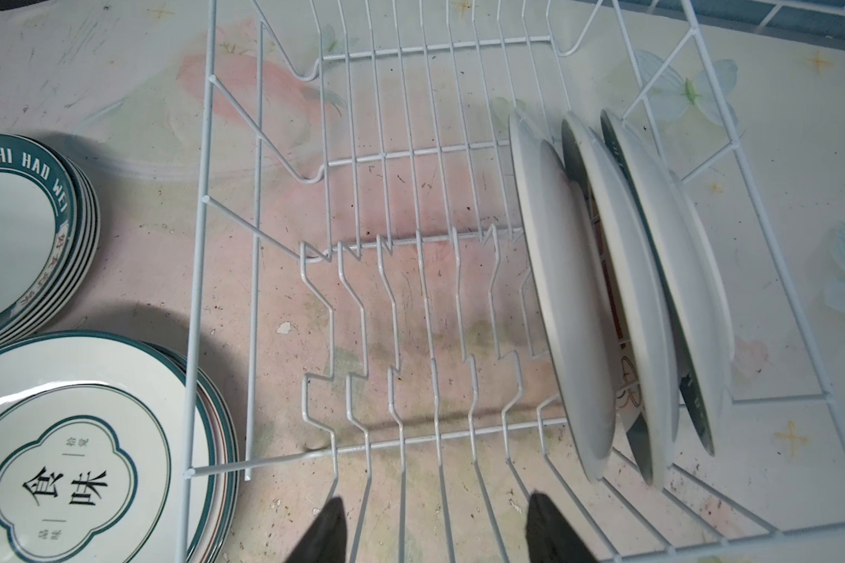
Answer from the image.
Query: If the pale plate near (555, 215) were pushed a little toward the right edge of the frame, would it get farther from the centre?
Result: yes
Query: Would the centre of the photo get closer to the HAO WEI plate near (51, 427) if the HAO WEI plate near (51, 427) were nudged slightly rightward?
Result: yes
